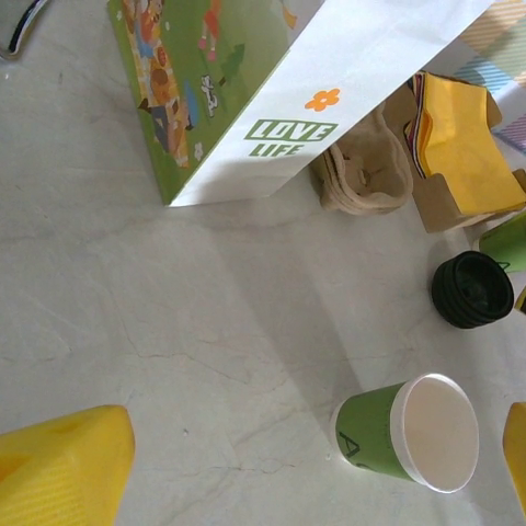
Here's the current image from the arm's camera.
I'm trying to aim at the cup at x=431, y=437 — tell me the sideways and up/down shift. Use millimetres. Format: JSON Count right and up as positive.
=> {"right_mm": 104, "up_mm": -232}
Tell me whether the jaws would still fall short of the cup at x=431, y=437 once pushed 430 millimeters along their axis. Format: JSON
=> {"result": false}
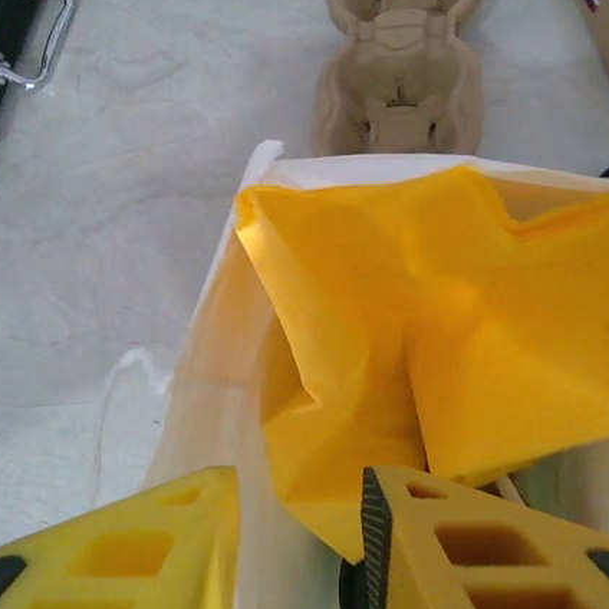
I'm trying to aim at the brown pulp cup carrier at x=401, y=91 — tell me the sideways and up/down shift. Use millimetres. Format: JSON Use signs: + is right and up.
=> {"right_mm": 72, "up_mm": 19}
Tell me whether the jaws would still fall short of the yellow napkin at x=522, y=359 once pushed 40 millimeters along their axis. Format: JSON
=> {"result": true}
